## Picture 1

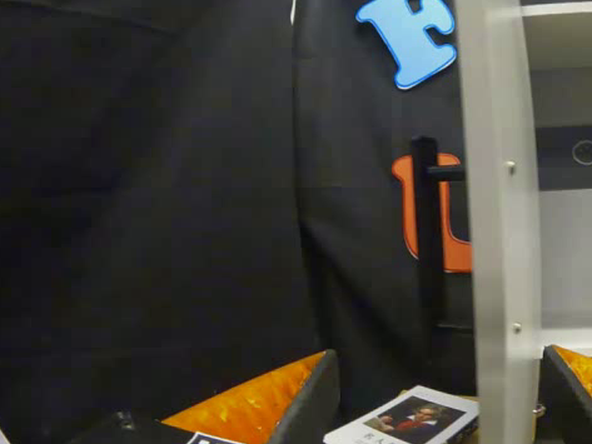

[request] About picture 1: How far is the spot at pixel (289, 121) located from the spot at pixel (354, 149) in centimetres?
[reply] 20.8
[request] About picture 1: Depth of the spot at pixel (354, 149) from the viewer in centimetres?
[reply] 106.9
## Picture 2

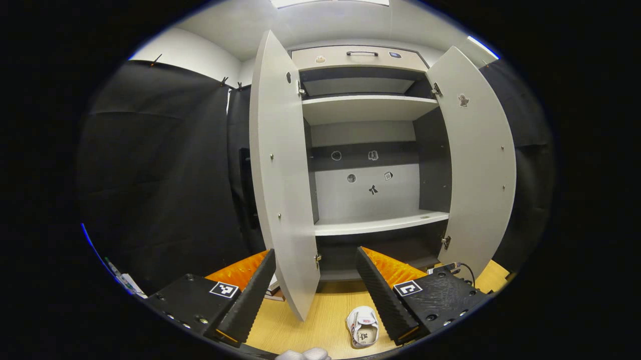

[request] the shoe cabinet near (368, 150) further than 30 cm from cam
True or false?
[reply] true
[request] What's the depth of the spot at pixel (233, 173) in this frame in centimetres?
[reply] 97.9
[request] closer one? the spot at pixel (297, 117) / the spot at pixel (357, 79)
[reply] spot at pixel (297, 117)
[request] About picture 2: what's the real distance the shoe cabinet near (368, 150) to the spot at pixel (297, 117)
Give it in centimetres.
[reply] 38.6
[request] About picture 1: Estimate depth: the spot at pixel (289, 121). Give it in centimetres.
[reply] 110.2
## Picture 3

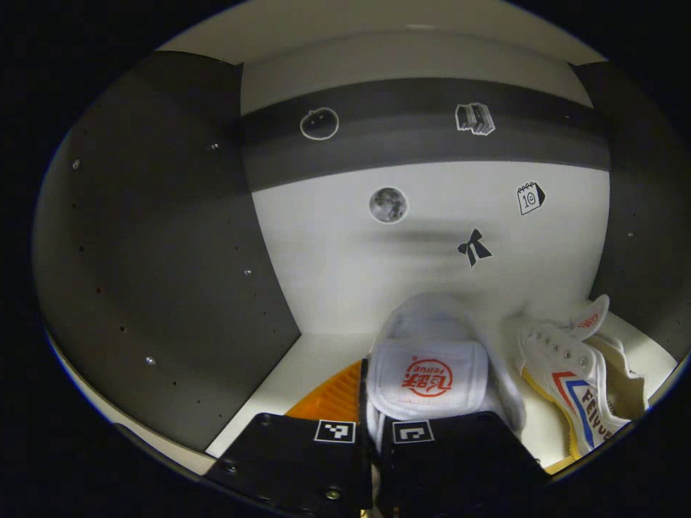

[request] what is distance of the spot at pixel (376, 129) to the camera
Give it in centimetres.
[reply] 13.7
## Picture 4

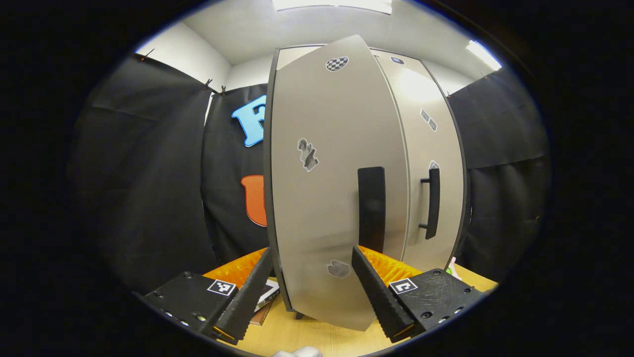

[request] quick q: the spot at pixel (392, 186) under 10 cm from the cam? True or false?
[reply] false
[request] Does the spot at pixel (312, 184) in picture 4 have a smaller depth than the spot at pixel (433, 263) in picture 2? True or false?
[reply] true
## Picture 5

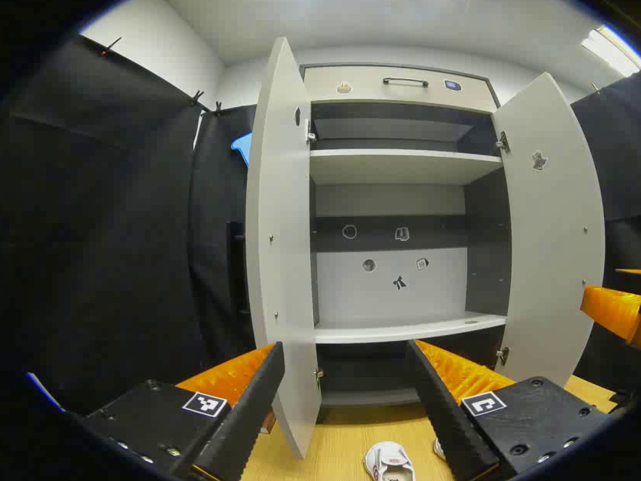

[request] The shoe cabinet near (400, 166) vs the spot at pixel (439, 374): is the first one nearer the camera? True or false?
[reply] false
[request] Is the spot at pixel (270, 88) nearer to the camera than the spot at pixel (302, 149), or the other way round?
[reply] spot at pixel (270, 88)
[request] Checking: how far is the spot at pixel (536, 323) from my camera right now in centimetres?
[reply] 31.6
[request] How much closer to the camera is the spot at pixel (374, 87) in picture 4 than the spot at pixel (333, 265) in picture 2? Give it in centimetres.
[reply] 30.7
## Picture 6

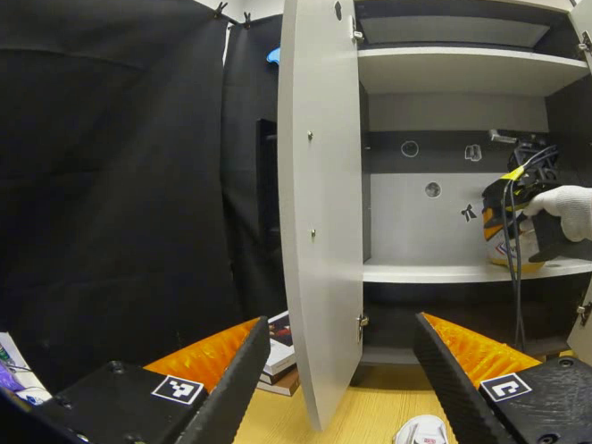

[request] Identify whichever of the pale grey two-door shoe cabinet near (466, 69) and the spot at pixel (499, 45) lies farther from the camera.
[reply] spot at pixel (499, 45)
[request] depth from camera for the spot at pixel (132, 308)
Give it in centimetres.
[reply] 79.0
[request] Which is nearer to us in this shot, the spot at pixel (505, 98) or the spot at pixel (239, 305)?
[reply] spot at pixel (505, 98)
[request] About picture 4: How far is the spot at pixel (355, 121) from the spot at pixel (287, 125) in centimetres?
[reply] 15.3
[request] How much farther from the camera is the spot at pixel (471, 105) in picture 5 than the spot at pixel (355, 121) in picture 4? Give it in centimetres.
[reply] 20.3
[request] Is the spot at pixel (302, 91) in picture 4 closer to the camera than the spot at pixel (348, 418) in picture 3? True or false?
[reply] false
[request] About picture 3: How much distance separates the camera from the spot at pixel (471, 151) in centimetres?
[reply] 12.9
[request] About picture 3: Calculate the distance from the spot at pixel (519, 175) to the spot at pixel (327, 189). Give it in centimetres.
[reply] 14.8
